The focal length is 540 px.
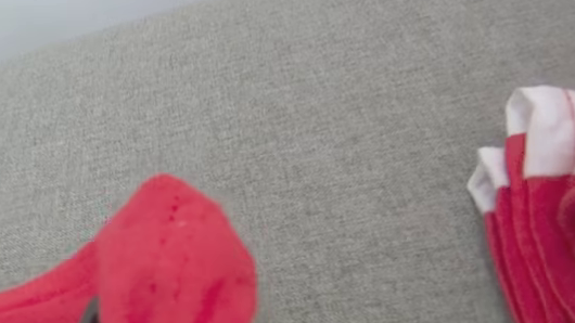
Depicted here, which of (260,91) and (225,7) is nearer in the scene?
(260,91)

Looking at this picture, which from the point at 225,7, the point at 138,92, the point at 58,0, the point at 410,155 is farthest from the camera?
the point at 58,0

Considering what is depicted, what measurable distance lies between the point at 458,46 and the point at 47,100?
158 mm

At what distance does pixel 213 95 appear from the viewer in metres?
0.21

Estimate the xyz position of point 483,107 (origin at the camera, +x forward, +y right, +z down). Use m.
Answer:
(0.194, 0.058, -0.016)

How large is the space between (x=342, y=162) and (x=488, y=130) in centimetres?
4.3

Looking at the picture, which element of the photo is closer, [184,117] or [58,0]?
[184,117]

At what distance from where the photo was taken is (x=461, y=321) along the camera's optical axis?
14.7 centimetres

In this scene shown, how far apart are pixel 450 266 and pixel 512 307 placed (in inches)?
0.68

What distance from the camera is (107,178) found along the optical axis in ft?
0.60

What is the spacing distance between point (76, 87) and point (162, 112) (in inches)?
1.94

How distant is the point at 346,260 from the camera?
158 millimetres

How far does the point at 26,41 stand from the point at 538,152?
1.342 ft

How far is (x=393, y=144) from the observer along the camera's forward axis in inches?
7.30

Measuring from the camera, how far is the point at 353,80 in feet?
0.68

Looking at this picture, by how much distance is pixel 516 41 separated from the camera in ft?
0.70

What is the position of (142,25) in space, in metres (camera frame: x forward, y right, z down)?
(0.256, -0.067, -0.065)

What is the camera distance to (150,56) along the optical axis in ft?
0.77

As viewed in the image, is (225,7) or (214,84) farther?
(225,7)

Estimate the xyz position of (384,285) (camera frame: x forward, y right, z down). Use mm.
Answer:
(153, 25, 33)

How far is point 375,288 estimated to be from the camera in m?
0.15

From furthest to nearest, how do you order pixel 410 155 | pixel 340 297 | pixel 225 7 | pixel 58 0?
pixel 58 0
pixel 225 7
pixel 410 155
pixel 340 297
